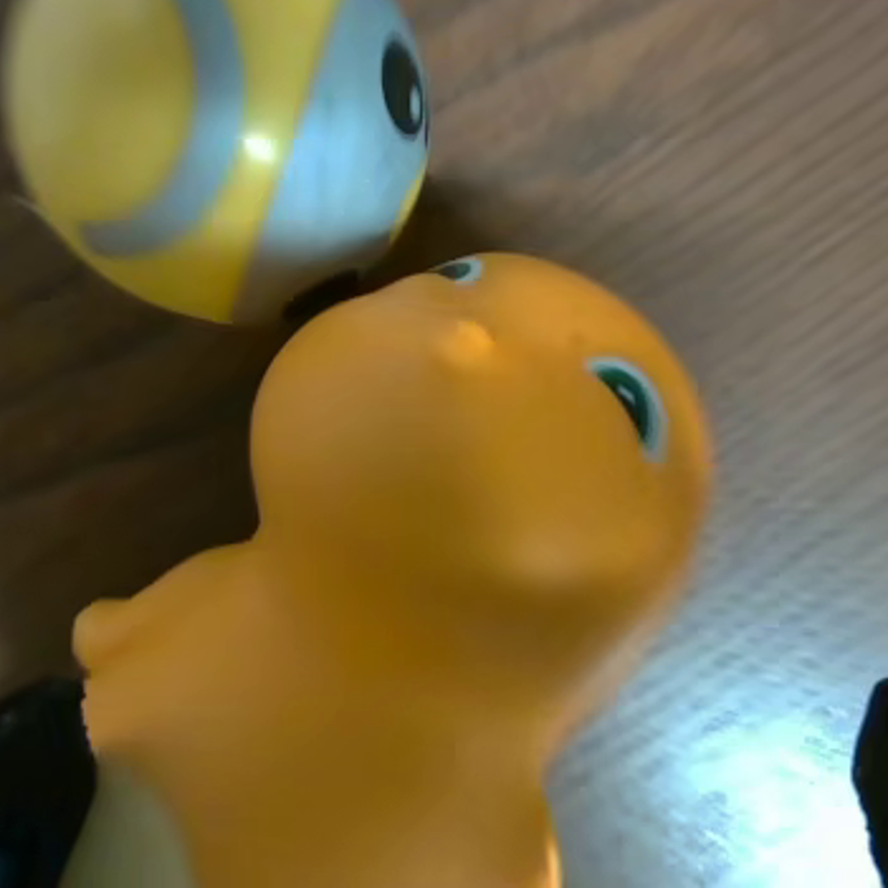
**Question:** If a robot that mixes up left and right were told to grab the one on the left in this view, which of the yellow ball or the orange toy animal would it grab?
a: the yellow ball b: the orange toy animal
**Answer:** b: the orange toy animal

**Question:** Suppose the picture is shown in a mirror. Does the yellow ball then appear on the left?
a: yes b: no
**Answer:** b: no

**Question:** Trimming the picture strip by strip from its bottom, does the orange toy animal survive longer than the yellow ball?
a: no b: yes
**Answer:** a: no

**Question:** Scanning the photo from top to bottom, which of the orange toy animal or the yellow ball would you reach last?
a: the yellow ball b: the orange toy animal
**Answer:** b: the orange toy animal

